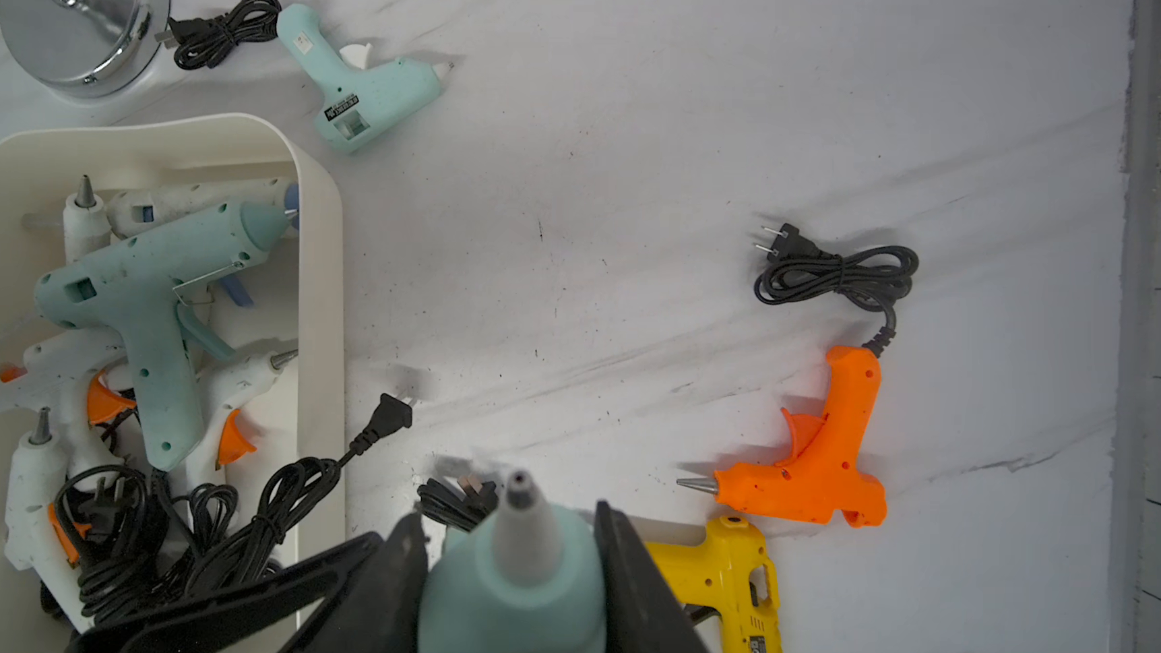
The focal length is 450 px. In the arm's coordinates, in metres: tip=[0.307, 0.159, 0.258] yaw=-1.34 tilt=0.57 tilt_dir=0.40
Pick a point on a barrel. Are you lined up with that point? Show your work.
Barrel: at (514, 590)
Where the gripper would land: (516, 537)
Offset right in the picture ≈ 0.002 m
Offset up in the picture ≈ 0.001 m
Picture right, in the arm's axes = (cos(yaw), sin(yaw)) = (cos(-1.34), sin(-1.34)) = (0.229, -0.973)
Picture up, in the arm's axes = (-sin(yaw), cos(yaw)) = (0.973, 0.229)
Move = offset right * picture right + offset up * picture up = 0.002 * (0.229, -0.973) + 0.001 * (0.973, 0.229) = (0.001, -0.002) m
Target = tip + move = (0.307, 0.159) + (0.001, -0.002) = (0.308, 0.157) m
Length of the move = sqrt(0.001^2 + (-0.002)^2) = 0.002 m
Lined up (within 0.02 m)? 0.002 < 0.02, so yes
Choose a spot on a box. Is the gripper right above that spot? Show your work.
Box: at (320, 267)
Where the gripper would land: (516, 537)
Offset right in the picture ≈ -0.155 m
Offset up in the picture ≈ 0.079 m
Picture right, in the arm's axes = (cos(yaw), sin(yaw)) = (cos(-1.34), sin(-1.34)) = (0.229, -0.973)
Picture up, in the arm's axes = (-sin(yaw), cos(yaw)) = (0.973, 0.229)
Move = offset right * picture right + offset up * picture up = -0.155 * (0.229, -0.973) + 0.079 * (0.973, 0.229) = (0.041, 0.169) m
Target = tip + move = (0.307, 0.159) + (0.041, 0.169) = (0.348, 0.328) m
Length of the move = sqrt(0.041^2 + 0.169^2) = 0.174 m
Lined up (within 0.02 m)? 0.174 >= 0.02, so no
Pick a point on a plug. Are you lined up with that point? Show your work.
Plug: at (387, 418)
Where the gripper would land: (516, 537)
Offset right in the picture ≈ -0.120 m
Offset up in the picture ≈ -0.021 m (measured in the arm's xy plane; from this camera angle, the point appears above the landing spot)
Picture right, in the arm's axes = (cos(yaw), sin(yaw)) = (cos(-1.34), sin(-1.34)) = (0.229, -0.973)
Picture up, in the arm's axes = (-sin(yaw), cos(yaw)) = (0.973, 0.229)
Move = offset right * picture right + offset up * picture up = -0.120 * (0.229, -0.973) + (-0.021) * (0.973, 0.229) = (-0.048, 0.112) m
Target = tip + move = (0.307, 0.159) + (-0.048, 0.112) = (0.259, 0.271) m
Length of the move = sqrt((-0.048)^2 + 0.112^2) = 0.122 m
Lined up (within 0.02 m)? 0.122 >= 0.02, so no
